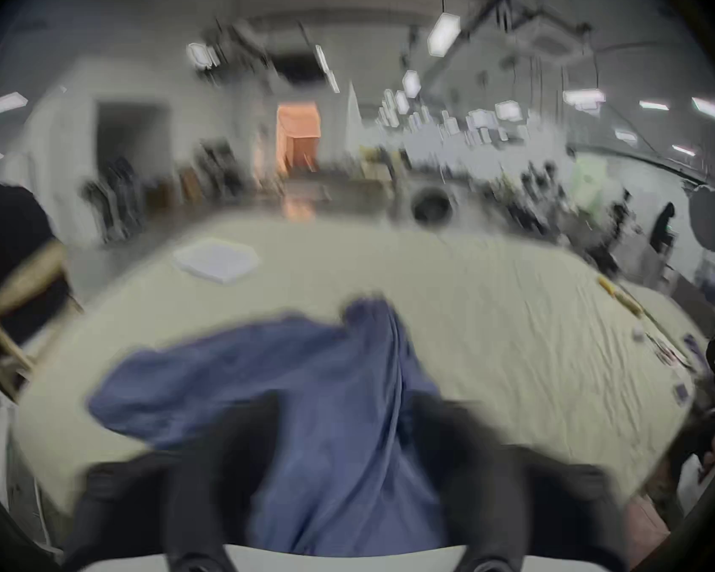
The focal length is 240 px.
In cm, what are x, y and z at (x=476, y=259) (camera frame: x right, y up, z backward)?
(37.6, 8.5, -70.3)

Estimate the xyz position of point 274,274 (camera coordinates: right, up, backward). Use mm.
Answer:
(-182, 26, -506)

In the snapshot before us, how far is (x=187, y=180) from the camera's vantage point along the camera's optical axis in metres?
3.83

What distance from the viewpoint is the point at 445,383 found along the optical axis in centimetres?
30.9

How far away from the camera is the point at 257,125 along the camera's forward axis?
5034 mm

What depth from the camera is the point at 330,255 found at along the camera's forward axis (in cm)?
61.8

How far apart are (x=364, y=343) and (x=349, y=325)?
5.3cm

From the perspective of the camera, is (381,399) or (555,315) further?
(555,315)

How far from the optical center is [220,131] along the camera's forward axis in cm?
456.7

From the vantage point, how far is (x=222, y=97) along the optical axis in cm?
417.7

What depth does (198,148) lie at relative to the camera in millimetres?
4057

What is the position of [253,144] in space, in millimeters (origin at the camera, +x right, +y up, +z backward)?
(-2626, 3645, -5099)

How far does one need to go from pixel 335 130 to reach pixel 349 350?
6804 millimetres

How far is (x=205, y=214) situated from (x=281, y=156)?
3830 mm

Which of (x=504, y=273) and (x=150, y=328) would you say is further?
(x=504, y=273)

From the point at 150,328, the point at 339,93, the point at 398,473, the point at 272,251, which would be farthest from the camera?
the point at 339,93

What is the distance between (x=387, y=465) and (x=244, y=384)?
0.652 feet

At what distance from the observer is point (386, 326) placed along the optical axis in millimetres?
352

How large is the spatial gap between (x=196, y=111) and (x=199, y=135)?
0.60 metres

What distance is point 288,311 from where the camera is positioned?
1.314 feet

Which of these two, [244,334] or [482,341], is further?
[482,341]

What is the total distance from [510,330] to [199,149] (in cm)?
623.6

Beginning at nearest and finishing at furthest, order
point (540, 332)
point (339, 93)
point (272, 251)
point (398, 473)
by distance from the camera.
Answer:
point (398, 473) → point (540, 332) → point (272, 251) → point (339, 93)
